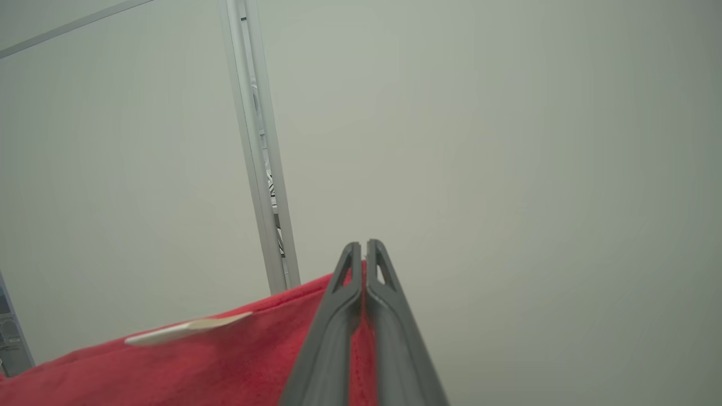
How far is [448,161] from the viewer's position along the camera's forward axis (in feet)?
1.62

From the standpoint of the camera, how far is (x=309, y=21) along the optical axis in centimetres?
48.0

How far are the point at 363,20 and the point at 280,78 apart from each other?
0.581 ft

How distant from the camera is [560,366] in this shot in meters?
0.53

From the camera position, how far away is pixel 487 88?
1.449 feet

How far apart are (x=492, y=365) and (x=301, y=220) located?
0.49m

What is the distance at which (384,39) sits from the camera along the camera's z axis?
0.46 meters

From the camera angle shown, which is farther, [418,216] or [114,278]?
[114,278]

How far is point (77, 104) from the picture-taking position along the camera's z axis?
577 millimetres

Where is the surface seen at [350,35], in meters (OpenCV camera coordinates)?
(-0.017, -0.324, 0.470)

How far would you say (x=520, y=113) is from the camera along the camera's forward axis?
0.45 meters

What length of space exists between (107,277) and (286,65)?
614 millimetres

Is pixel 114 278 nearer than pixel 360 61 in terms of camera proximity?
No

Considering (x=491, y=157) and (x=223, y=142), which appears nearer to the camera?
(x=491, y=157)

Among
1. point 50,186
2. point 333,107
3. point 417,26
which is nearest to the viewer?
point 417,26

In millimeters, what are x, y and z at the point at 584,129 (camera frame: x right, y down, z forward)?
(362, -156, 439)

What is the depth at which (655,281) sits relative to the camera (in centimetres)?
45.2

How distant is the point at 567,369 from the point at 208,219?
78.5 centimetres

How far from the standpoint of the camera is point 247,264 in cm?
56.6

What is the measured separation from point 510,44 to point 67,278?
102.1 cm

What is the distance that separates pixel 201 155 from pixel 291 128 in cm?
20.6

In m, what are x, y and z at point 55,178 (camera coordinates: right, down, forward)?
(-0.679, -0.105, 0.591)

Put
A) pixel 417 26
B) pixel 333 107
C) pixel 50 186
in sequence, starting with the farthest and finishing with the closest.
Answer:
1. pixel 50 186
2. pixel 333 107
3. pixel 417 26
